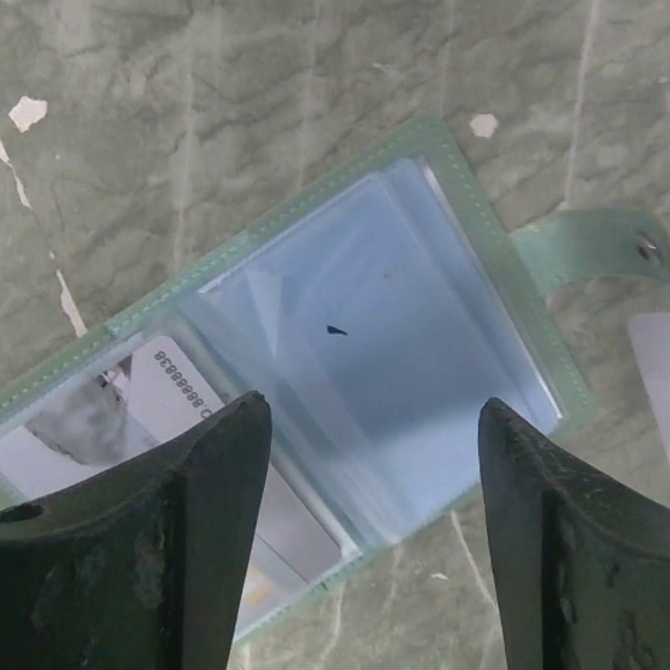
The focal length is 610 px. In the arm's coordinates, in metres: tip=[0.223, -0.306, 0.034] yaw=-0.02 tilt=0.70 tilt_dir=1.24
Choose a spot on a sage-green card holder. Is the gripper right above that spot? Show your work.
Sage-green card holder: at (360, 311)
Where the gripper would land: (356, 381)
Gap right in the picture ≈ 0.002 m
Gap up in the picture ≈ 0.019 m
Picture right, in the arm's axes = (cos(yaw), sin(yaw)) = (cos(-0.02), sin(-0.02)) = (1.000, -0.020)
Picture up, in the arm's axes = (-sin(yaw), cos(yaw)) = (0.020, 1.000)
Move = gap right · picture right + gap up · picture up = 0.002 · (1.000, -0.020) + 0.019 · (0.020, 1.000) = (0.002, 0.019) m
Target = tip + move = (0.223, -0.306) + (0.002, 0.019) = (0.225, -0.287) m
Distance to move = √(0.002² + 0.019²) = 0.019 m
Lined up (within 0.02 m)? 0.019 < 0.02, so yes
